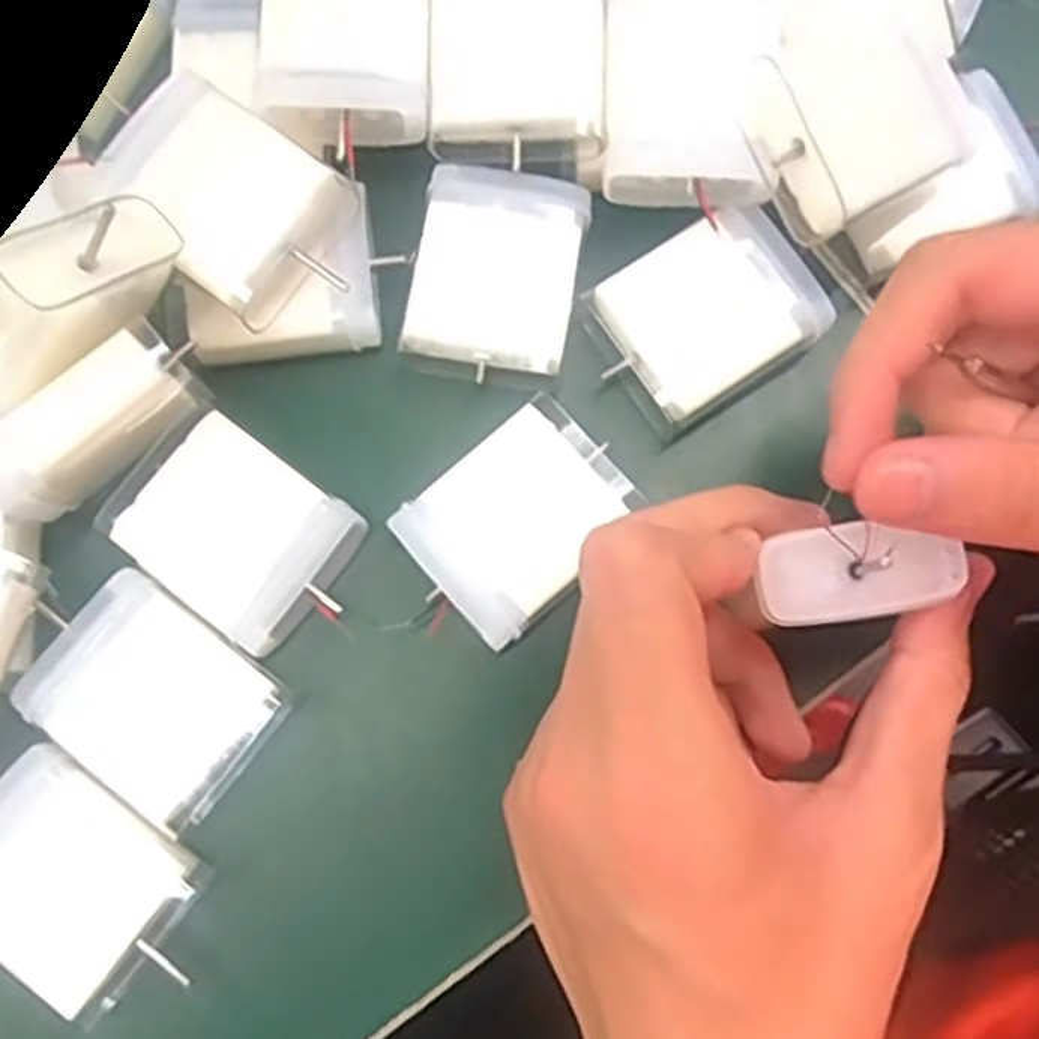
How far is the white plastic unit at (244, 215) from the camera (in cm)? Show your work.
Edge pixels: (130, 119), (344, 288)
Real span: about 6.6 cm
Apparent span = sqrt((344 - 130)^2 + (288 - 119)^2) = 273 px
Focal length: about 1020 px
Depth = focal length * real span / apparent span = 1020 * 6.6 / 273 = 24.7 cm
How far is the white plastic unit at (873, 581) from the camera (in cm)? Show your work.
Edge pixels: (754, 585), (966, 555)
Real span: about 4.4 cm
Apparent span = sqrt((966 - 754)^2 + (585 - 555)^2) = 214 px
Depth = focal length * real span / apparent span = 1020 * 4.4 / 214 = 21.0 cm
